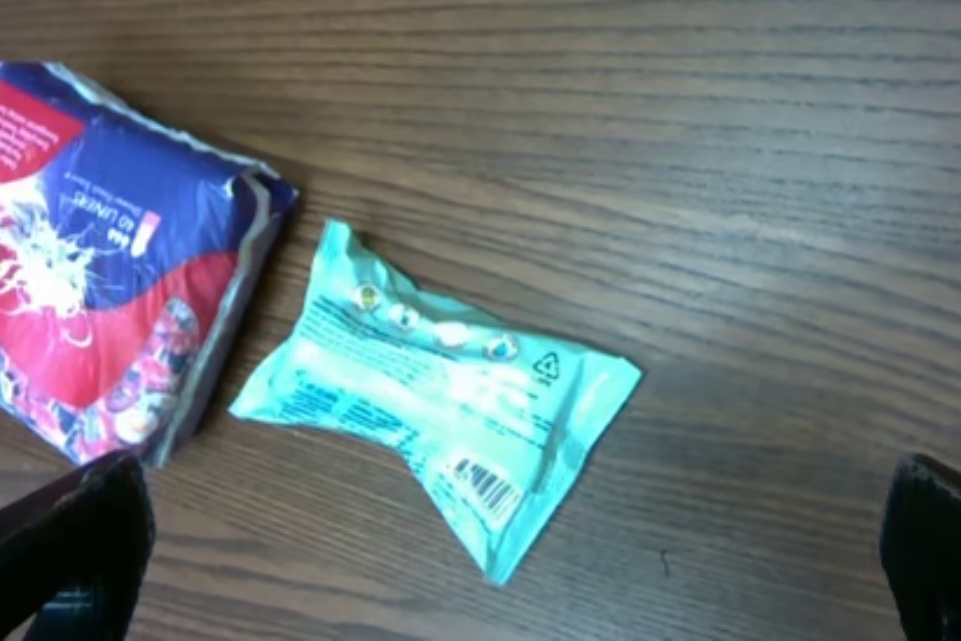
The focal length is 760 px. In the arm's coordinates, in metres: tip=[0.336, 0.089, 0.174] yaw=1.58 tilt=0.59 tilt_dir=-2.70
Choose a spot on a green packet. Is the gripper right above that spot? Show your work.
Green packet: pixel (403, 370)
Where the gripper would land: (653, 366)
Gap right in the picture: about -0.083 m
Gap up in the picture: about -0.001 m
Picture right, in the arm's axes = (cos(yaw), sin(yaw)) = (cos(1.58), sin(1.58)) = (-0.009, 1.000)
Picture up, in the arm's axes = (-sin(yaw), cos(yaw)) = (-1.000, -0.009)
Move = gap right * picture right + gap up * picture up = -0.083 * (-0.009, 1.000) + (-0.001) * (-1.000, -0.009) = (0.002, -0.083) m
Goal = tip + move = (0.336, 0.089) + (0.002, -0.083) = (0.338, 0.006) m
Length of the move = sqrt(0.002^2 + (-0.083)^2) = 0.083 m
Lined up (within 0.02 m)? 0.083 >= 0.02, so no
